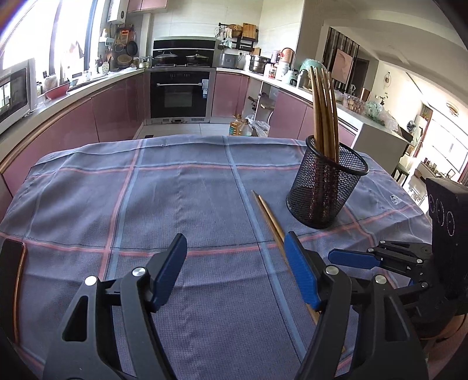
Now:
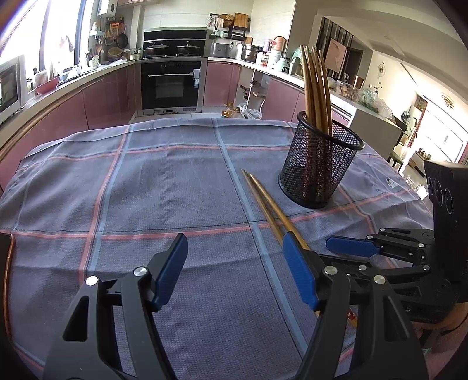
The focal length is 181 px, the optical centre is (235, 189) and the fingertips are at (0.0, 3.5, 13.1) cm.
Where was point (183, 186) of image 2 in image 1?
[196, 207]
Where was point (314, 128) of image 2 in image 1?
[322, 154]
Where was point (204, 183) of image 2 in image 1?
[216, 203]
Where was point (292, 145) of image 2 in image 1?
[300, 167]
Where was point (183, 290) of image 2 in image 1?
[197, 305]
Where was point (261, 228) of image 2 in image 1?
[269, 248]
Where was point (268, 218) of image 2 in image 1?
[276, 238]
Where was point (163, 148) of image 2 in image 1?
[176, 166]
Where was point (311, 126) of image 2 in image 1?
[318, 152]
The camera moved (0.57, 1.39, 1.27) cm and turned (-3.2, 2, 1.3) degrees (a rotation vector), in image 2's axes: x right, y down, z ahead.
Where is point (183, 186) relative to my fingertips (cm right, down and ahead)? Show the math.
In image 1: (196, 207)
Lens distortion: small
Corrected for the turn = (196, 207) rotated by (3.2, -2, -1.3) degrees = (190, 198)
Shift in y = 198 − 186 = 12 px
Pixels from centre = 198 − 189 = 9 px
Depth = (focal length × move down − pixels from centre × move ahead) / shift = (181 × 1.39 − 9 × 1.27) / 12 = (251.59 − 11.43) / 12 = 240.16 / 12 = 20.0 cm
Right of the camera ≈ -6.0 cm
Down from the camera ≈ -0.3 cm
Offset = (right, down, depth) − fingertips = (-6.0, -0.3, 20.0) − (0.0, 3.5, 13.1) = (-6.0, -3.8, 6.9) cm
Would the fingertips close on that exact spot? no
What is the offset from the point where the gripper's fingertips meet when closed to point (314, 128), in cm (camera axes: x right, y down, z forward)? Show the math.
In image 1: (322, 154)
Lens distortion: too large to triangulate
Depth by eye ≈ 16.2 cm
Right of the camera ≈ 8.0 cm
Down from the camera ≈ -6.2 cm
Offset = (right, down, depth) − fingertips = (8.0, -6.2, 16.2) − (0.0, 3.5, 13.1) = (8.0, -9.7, 3.1) cm
Would the fingertips close on that exact spot? no
